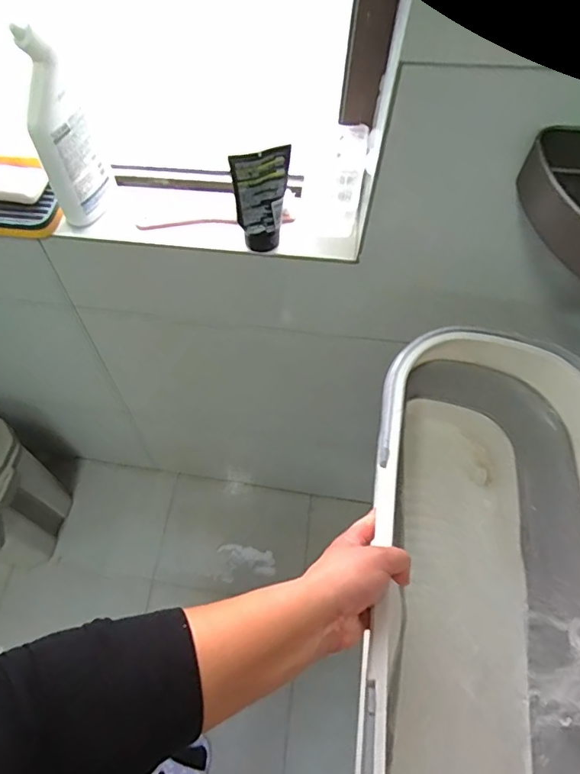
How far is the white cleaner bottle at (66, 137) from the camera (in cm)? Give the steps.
Opposite edges: (15, 22), (97, 220)
True size ≈ 26.4 cm
Size in the image = sqrt((97 - 15)^2 + (220 - 22)^2) = 214 px
Focal length ≈ 500 px
Depth = focal length * true size / size in the image = 500 * 26.4 / 214 = 61.7 cm
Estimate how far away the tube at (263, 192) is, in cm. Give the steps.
Opposite edges: (259, 151), (274, 250)
True size ≈ 12.2 cm
Size in the image = sqrt((274 - 259)^2 + (250 - 151)^2) = 100 px
Depth = focal length * true size / size in the image = 500 * 12.2 / 100 = 61.0 cm
